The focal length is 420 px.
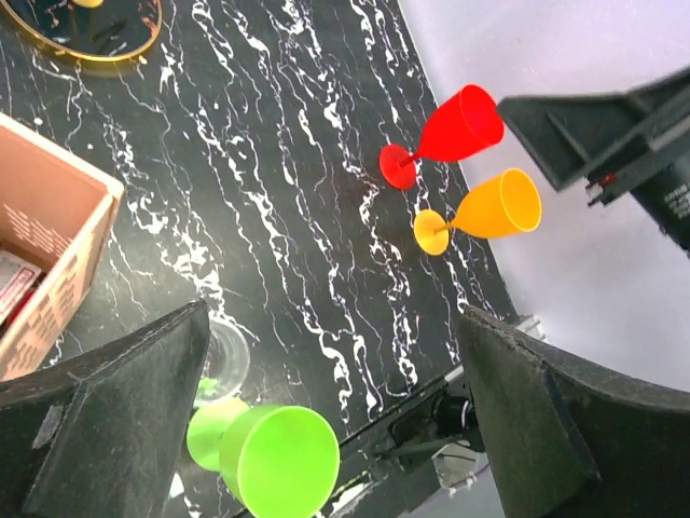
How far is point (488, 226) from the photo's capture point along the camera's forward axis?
1.805ft

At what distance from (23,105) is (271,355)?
1.178 feet

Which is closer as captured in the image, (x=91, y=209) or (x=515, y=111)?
(x=91, y=209)

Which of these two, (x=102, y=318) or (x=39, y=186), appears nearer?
(x=39, y=186)

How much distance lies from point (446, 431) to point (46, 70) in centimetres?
63.3

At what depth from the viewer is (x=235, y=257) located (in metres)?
0.49

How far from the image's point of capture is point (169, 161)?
475 mm

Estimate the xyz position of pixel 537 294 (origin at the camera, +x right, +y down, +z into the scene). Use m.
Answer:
(0.360, 0.058, 0.755)

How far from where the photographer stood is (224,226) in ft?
1.62

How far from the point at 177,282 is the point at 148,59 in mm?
261

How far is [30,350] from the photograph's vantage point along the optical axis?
0.798 feet

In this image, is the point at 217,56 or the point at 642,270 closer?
the point at 217,56

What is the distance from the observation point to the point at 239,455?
0.961 feet

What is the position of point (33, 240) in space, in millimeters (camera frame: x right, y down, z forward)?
(-235, -17, 323)

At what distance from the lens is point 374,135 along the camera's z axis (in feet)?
2.14

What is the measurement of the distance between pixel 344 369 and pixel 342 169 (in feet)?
0.90

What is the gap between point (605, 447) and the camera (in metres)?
0.07
